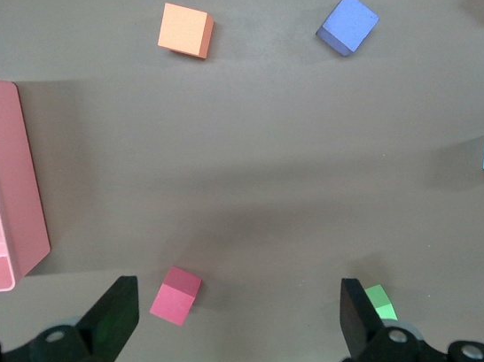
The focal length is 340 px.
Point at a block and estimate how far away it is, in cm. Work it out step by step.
Position in the image: (351, 21)
Opposite edges: (331, 12), (363, 38)
Size in the image = sqrt((363 - 331)^2 + (38 - 12)^2) = 41 px
Physical size ≈ 5.8 cm
Depth = focal length * physical size / size in the image = 340 * 5.8 / 41 = 48.1 cm
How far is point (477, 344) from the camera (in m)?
0.097
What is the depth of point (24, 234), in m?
0.532
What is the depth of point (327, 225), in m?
0.594
